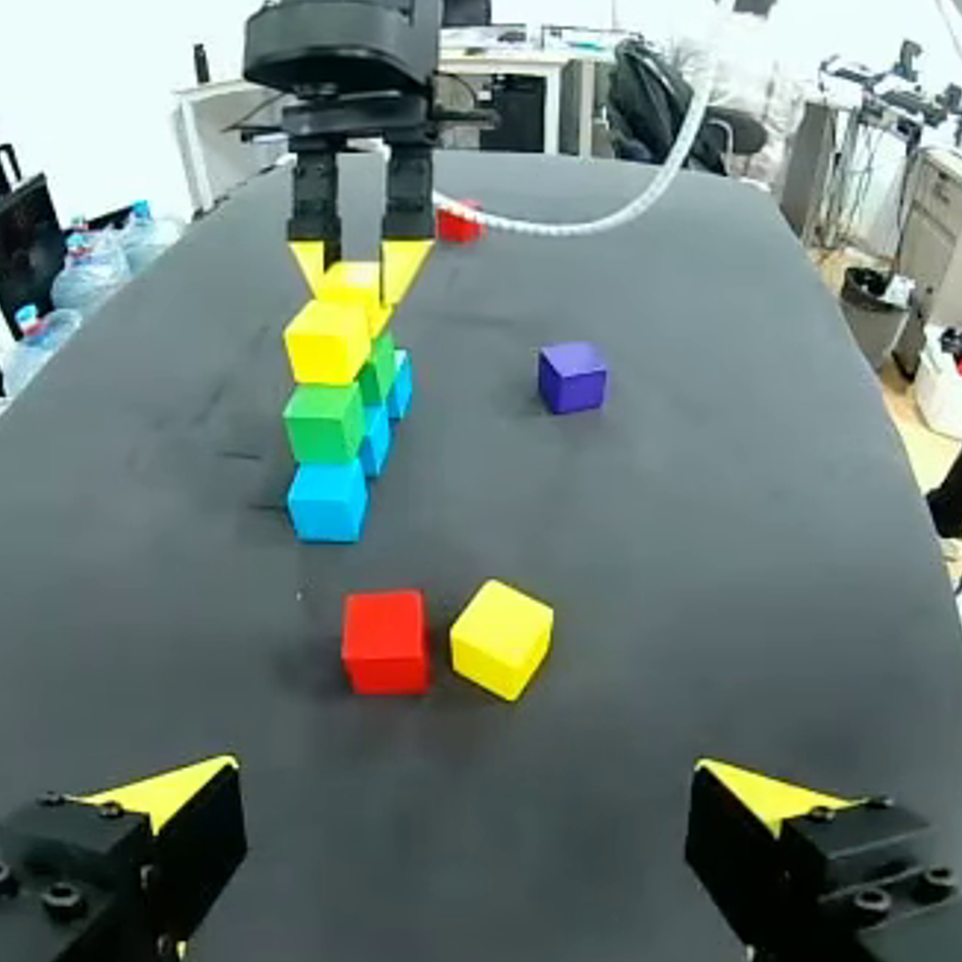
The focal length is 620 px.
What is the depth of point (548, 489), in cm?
32.4
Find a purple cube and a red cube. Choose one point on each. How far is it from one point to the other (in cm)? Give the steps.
Purple cube: pixel (569, 366), depth ≈ 34.4 cm
Red cube: pixel (386, 645), depth ≈ 23.6 cm
Offset across the image ≈ 16.8 cm
Depth offset = 34.4 - 23.6 = 10.8 cm
Total distance = sqrt(offset across the image^2 + depth offset^2) = sqrt(16.8^2 + 10.8^2) = 20.0 cm
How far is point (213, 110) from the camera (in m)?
2.363
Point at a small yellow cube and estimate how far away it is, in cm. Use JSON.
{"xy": [354, 280], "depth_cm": 29.4}
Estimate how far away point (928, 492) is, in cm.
121.6
